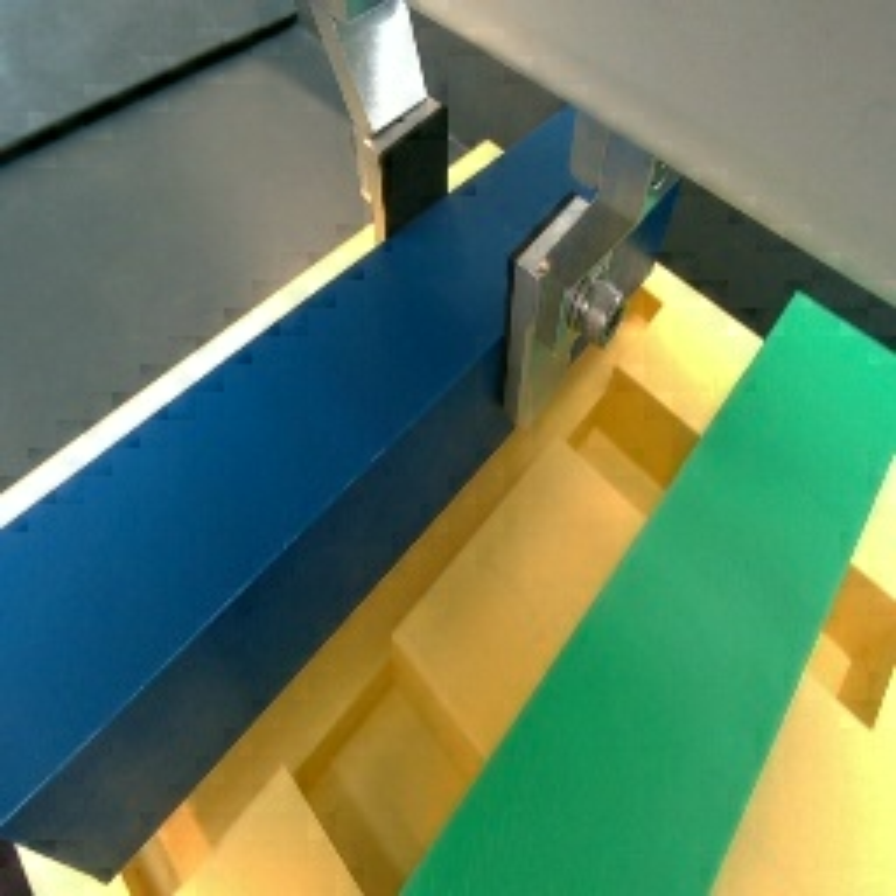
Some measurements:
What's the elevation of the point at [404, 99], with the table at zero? 11.8 centimetres.
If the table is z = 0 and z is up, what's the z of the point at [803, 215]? 15.4 centimetres.
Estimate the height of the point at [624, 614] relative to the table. 8.1 centimetres.
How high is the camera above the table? 18.5 centimetres.
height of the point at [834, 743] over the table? 5.4 centimetres.
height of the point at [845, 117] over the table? 16.1 centimetres.
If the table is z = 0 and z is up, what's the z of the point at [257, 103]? 0.0 centimetres.
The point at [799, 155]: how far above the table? 15.8 centimetres.
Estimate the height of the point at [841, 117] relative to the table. 16.1 centimetres.
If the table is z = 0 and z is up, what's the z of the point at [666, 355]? 5.3 centimetres.
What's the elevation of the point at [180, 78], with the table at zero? 0.0 centimetres.
